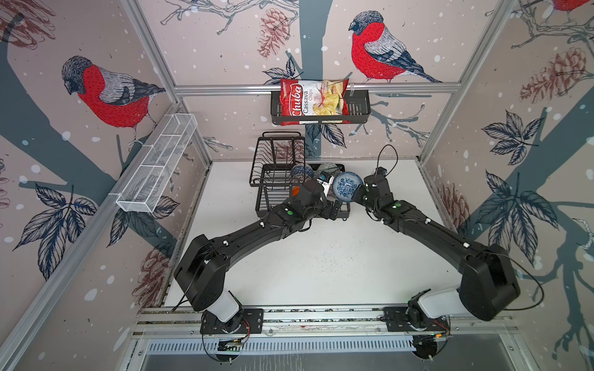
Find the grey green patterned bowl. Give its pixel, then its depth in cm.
(328, 167), 112.9 cm
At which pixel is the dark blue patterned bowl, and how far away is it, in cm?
(302, 171), 114.0 cm
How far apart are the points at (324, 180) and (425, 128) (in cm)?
76.0
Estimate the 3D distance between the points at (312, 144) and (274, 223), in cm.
74.9
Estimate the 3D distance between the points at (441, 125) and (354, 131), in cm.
41.6
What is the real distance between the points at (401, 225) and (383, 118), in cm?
69.0
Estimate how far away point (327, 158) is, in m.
1.298
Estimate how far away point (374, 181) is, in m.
0.652
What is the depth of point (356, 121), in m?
0.949
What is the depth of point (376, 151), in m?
1.265
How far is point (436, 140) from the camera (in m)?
1.167
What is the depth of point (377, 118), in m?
1.121
